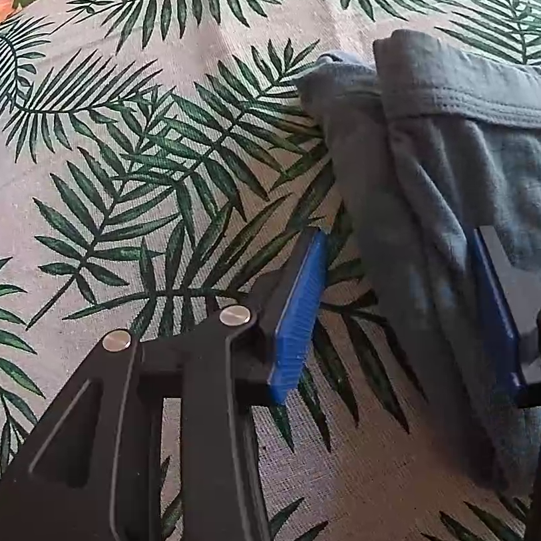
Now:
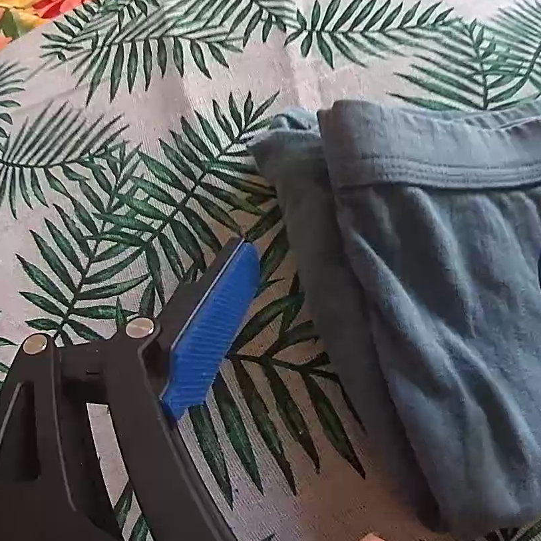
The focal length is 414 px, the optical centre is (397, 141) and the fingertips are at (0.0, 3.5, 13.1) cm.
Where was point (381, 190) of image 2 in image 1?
[438, 121]
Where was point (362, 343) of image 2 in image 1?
[416, 279]
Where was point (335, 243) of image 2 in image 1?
[388, 173]
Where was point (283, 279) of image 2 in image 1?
[325, 216]
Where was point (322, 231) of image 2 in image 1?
[374, 161]
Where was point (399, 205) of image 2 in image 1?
[455, 138]
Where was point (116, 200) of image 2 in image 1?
[146, 141]
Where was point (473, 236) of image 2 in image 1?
[522, 176]
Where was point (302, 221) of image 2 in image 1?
[351, 152]
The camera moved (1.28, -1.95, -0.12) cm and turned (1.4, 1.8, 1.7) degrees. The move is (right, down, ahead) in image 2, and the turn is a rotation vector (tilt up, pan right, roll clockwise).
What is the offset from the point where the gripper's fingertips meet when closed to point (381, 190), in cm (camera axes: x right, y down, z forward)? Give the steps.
Match in image 1: (438, 121)
Lens distortion: small
Without the rotation = (438, 121) rotated by (-1.4, -1.8, -1.7) degrees = (424, 130)
Parallax in y = 130 − 190 = -60 px
Pixels from centre = 130 − 141 = -11 px
Depth = (focal length × move down − pixels from centre × move ahead) ÷ parallax = (414 × (-1.95) − (-11) × (-0.12)) ÷ (-60) = (-807.3 − 1.32) ÷ (-60) = -808.62 ÷ (-60) = 13.5 cm
Right of the camera = (x − centre x) × depth ÷ focal length = (381 − 397) × 13.5 ÷ 414 = -0.5 cm
Down from the camera = (y − centre y) × depth ÷ focal length = (190 − 141) × 13.5 ÷ 414 = 1.6 cm
From the fingertips = (right, down, depth) − fingertips = (-0.5, 1.6, 13.5) − (0.0, 3.5, 13.1) = (-0.5, -1.9, 0.4) cm
Between the fingers? maybe
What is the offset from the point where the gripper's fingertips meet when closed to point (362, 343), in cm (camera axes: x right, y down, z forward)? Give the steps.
Match in image 1: (416, 279)
Lens distortion: too large to triangulate
Depth by eye ≈ 11.3 cm
Right of the camera ≈ -1.1 cm
Down from the camera ≈ 6.1 cm
From the fingertips = (right, down, depth) − fingertips = (-1.1, 6.1, 11.3) − (0.0, 3.5, 13.1) = (-1.1, 2.6, -1.8) cm
Between the fingers? no
